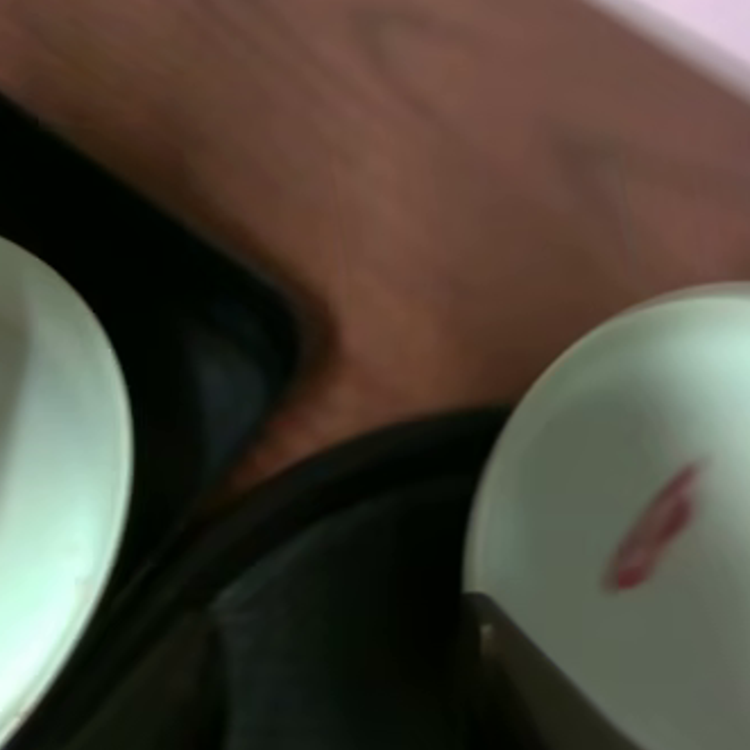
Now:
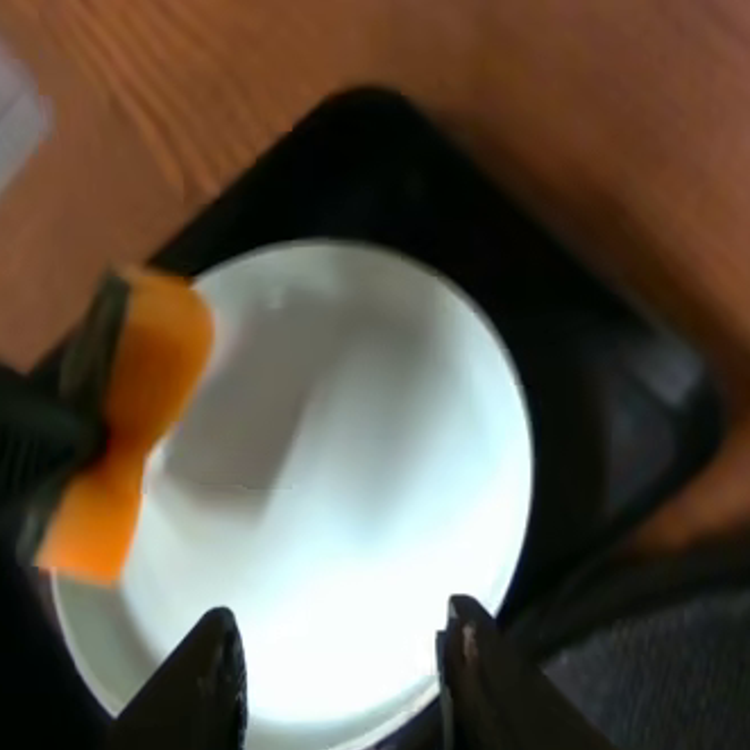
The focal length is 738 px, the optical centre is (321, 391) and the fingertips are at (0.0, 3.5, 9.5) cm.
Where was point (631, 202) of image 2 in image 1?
[187, 177]
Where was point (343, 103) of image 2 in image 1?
out of view
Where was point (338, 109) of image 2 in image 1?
out of view
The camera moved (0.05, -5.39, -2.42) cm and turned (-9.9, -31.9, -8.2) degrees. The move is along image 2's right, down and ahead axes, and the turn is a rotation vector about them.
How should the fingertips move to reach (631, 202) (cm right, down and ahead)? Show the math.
Match in image 1: (187, 177)
Lens distortion: small
Corrected for the turn = (187, 177) rotated by (9.9, 31.9, 8.2) degrees = (668, 18)
Disparity in y = 18 - 202 = -184 px
Pixels from centre = 18 - 391 = -373 px
Depth = (focal length · move down - pixels from centre · move ahead) / disparity = (738 · (-5.39) - (-373) · (-2.42)) / (-184) = (-3977.82 - 902.66) / (-184) = -4880.48 / (-184) = 26.5 cm
Right of the camera = (x - centre x) · depth / focal length = (631 - 321) · 26.5 / 738 = 11.1 cm
Down from the camera = (y - centre y) · depth / focal length = (202 - 391) · 26.5 / 738 = -6.8 cm
From the fingertips = (right, down, depth) - fingertips = (11.1, -6.8, 26.5) - (0.0, 3.5, 9.5) = (11.1, -10.3, 17.0) cm
Would the fingertips close on that exact spot? no
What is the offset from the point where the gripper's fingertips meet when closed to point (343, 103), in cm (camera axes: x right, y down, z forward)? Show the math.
Match in image 1: out of view, so can't triangulate
Depth by eye ≈ 29.6 cm
Right of the camera = (x - centre x) · depth / focal length = (343 - 321) · 29.6 / 738 = 0.9 cm
Down from the camera = (y - centre y) · depth / focal length = (103 - 391) · 29.6 / 738 = -11.6 cm
From the fingertips = (right, down, depth) - fingertips = (0.9, -11.6, 29.6) - (0.0, 3.5, 9.5) = (0.9, -15.1, 20.1) cm
Would the fingertips close on that exact spot? no
